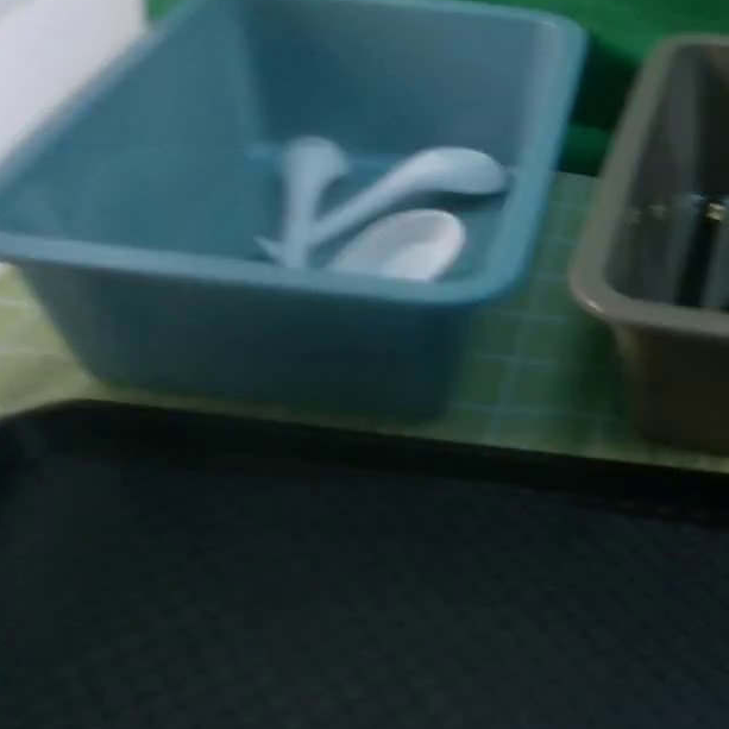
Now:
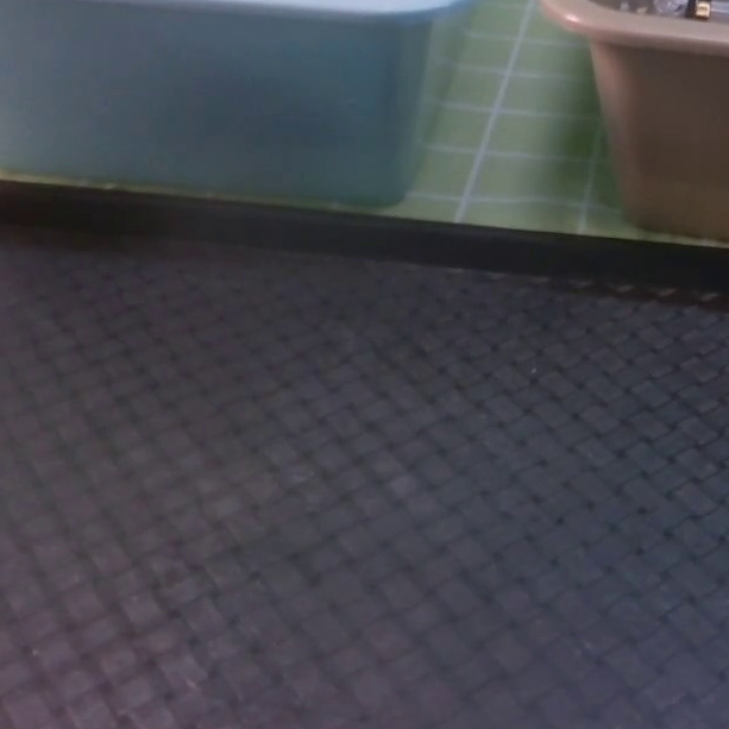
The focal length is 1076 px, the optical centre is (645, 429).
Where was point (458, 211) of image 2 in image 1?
[492, 422]
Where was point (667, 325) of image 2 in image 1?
[664, 543]
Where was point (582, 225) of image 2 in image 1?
[598, 438]
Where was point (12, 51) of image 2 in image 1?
[126, 306]
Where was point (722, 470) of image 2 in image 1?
[703, 689]
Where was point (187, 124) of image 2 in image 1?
[267, 358]
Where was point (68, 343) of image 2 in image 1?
[166, 559]
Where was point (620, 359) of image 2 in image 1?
[623, 577]
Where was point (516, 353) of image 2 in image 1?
[536, 571]
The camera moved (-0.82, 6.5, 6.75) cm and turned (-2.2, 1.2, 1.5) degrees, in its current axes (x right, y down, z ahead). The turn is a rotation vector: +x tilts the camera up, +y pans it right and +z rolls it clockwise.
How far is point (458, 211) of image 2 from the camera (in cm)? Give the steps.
Same point in image 1: (492, 422)
Lens distortion: small
Without the rotation = (492, 422) rotated by (2.2, -1.2, -1.5) degrees = (468, 385)
Parallax in y = 385 - 211 = 174 px
Pixels from centre = 385 - 429 = -44 px
Depth = (focal length * move down - pixels from centre * move ahead) / parallax = (1076 * 6.5 - (-44) * 6.75) / 174 = (6994 - (-297)) / 174 = 7291 / 174 = 41.9 cm
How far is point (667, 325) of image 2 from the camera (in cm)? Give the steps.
Same point in image 1: (664, 543)
Lens distortion: small
Without the rotation = (664, 543) rotated by (2.2, -1.2, -1.5) degrees = (644, 501)
Parallax in y = 501 - 325 = 176 px
Pixels from centre = 501 - 429 = 72 px
Depth = (focal length * move down - pixels from centre * move ahead) / parallax = (1076 * 6.5 - 72 * 6.75) / 176 = (6994 - 486) / 176 = 6508 / 176 = 37.0 cm
